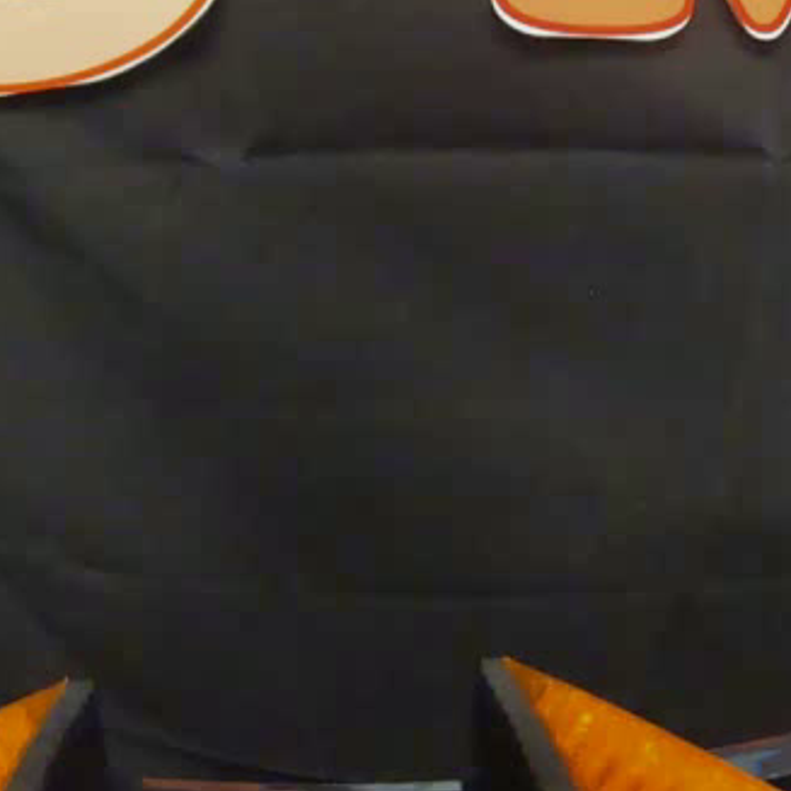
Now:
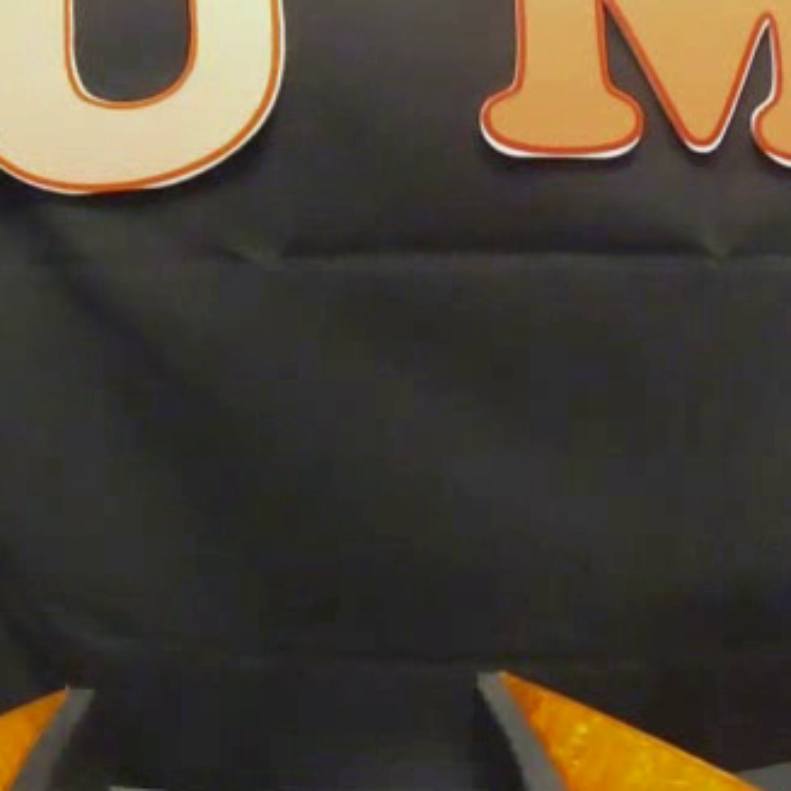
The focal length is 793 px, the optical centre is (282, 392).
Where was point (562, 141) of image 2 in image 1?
[593, 19]
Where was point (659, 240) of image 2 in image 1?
[709, 139]
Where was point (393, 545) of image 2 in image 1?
[393, 482]
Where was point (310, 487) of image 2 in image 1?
[298, 422]
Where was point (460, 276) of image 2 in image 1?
[468, 182]
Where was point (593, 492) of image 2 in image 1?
[618, 425]
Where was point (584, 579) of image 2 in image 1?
[603, 515]
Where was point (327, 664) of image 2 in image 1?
[326, 600]
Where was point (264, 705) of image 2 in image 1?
[262, 639]
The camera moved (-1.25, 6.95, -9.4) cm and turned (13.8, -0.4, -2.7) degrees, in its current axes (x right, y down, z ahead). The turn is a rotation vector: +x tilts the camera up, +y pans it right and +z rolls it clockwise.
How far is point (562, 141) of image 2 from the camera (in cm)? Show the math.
In image 1: (593, 19)
Lens distortion: too large to triangulate
Depth ≈ 52.0 cm
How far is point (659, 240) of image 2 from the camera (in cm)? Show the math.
In image 1: (709, 139)
Lens distortion: too large to triangulate
Depth ≈ 52.9 cm
